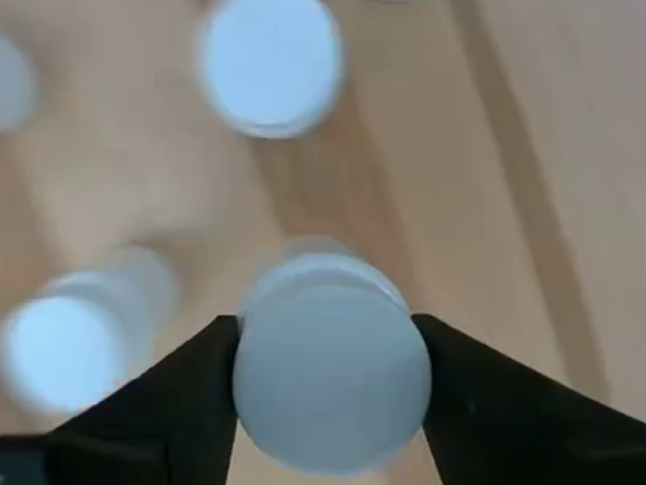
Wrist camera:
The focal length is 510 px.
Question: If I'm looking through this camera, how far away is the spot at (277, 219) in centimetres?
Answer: about 20.7 cm

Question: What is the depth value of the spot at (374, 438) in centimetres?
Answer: about 9.1 cm

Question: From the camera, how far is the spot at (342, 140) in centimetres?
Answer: about 20.3 cm

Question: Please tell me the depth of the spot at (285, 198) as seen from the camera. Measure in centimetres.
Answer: about 20.6 cm

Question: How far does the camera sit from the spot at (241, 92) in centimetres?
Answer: about 13.1 cm

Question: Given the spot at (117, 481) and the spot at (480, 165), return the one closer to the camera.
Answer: the spot at (117, 481)

